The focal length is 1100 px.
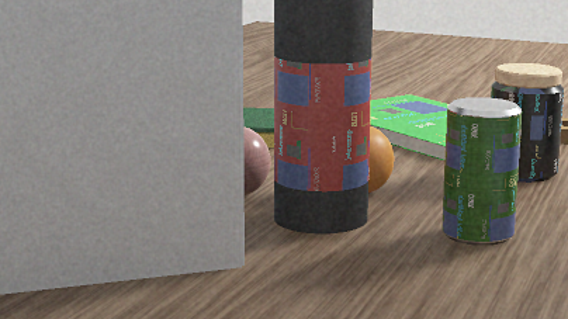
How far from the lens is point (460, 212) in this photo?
956 mm

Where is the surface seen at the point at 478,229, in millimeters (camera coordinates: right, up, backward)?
(171, -62, -953)

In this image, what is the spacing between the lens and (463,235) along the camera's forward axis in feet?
3.147

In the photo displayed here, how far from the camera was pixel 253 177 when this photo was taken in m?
1.073

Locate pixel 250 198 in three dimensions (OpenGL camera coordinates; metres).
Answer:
(-0.032, -0.039, -1.097)

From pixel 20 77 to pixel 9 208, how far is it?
9.9 centimetres

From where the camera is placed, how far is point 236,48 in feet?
2.831

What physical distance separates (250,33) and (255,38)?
71 millimetres

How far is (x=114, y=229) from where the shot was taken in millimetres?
871

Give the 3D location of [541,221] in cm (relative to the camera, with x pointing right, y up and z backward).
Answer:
(24.5, -5.9, -102.6)

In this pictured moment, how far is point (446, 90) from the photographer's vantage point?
1.632 m

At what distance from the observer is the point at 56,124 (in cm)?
83.8

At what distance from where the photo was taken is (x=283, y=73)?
3.192 feet

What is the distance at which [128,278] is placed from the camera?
34.82 inches

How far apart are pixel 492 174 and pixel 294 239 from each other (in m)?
0.185
